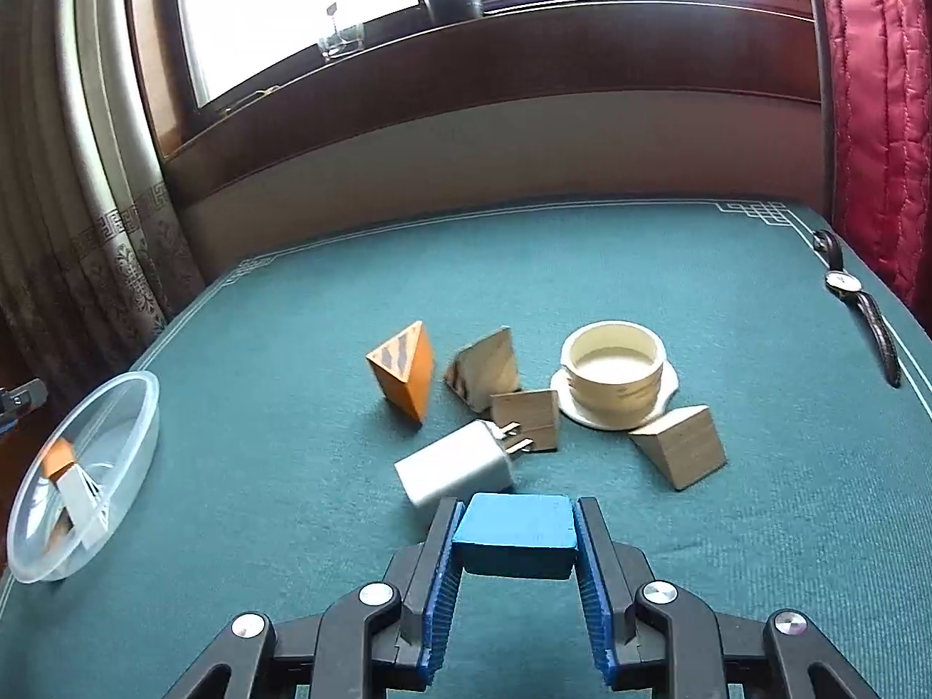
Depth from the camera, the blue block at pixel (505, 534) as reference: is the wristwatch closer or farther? farther
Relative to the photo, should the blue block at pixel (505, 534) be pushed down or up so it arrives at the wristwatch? up
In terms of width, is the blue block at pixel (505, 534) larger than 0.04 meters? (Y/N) N
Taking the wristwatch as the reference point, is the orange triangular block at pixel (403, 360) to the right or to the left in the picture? left
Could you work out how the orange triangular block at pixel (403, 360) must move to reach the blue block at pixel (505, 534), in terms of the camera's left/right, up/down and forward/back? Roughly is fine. right 0.06 meters; down 0.05 meters; back 0.11 meters
